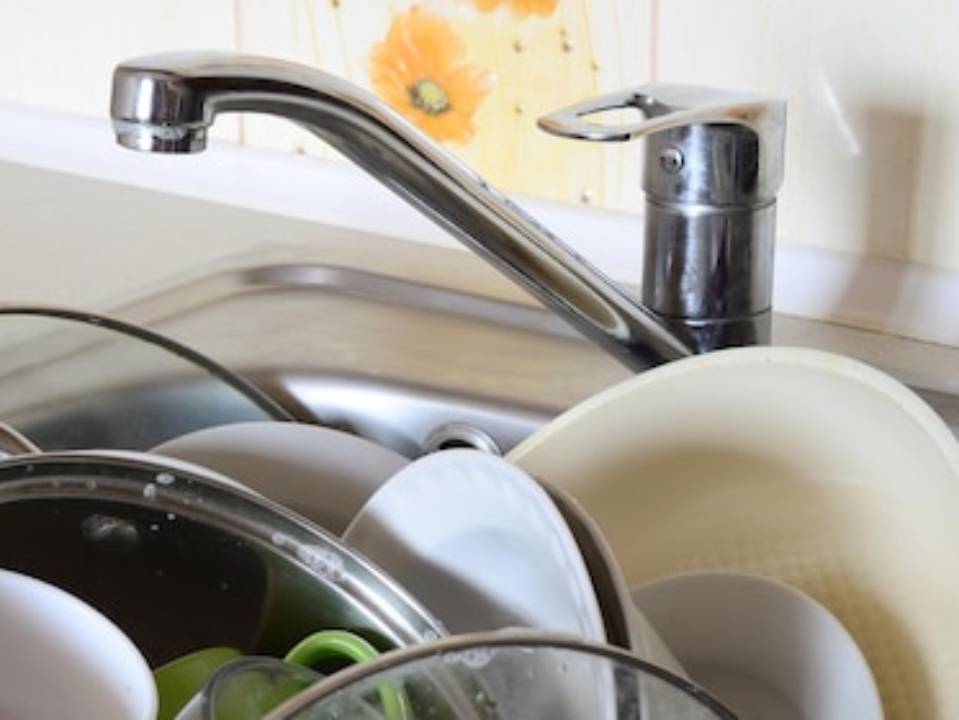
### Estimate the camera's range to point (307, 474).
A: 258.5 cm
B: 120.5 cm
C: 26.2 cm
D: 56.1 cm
B

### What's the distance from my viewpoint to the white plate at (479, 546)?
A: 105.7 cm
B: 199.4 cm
A

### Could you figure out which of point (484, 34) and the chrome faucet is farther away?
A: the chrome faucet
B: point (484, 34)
B

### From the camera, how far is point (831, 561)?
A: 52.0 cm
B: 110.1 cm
B

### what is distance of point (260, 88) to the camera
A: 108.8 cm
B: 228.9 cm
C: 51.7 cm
A

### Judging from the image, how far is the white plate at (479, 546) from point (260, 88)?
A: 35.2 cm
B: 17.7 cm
B

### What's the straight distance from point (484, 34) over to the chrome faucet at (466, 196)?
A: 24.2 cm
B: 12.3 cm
A

